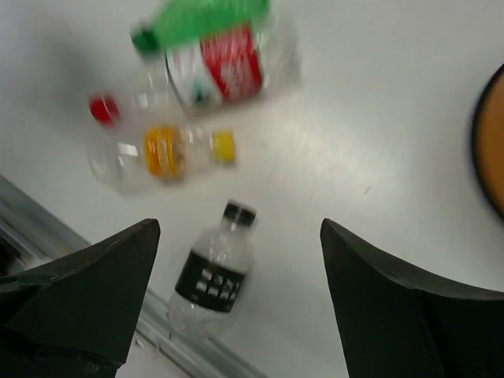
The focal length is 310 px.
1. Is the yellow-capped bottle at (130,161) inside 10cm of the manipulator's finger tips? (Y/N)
N.
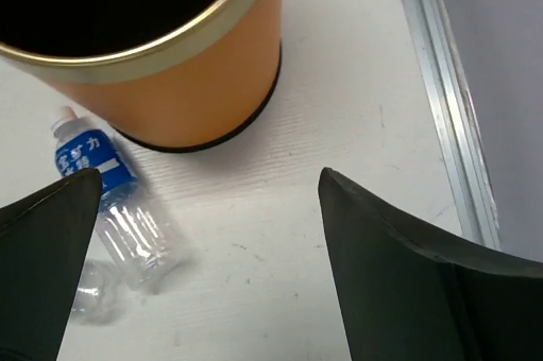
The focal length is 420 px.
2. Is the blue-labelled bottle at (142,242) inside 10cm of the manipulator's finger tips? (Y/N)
N.
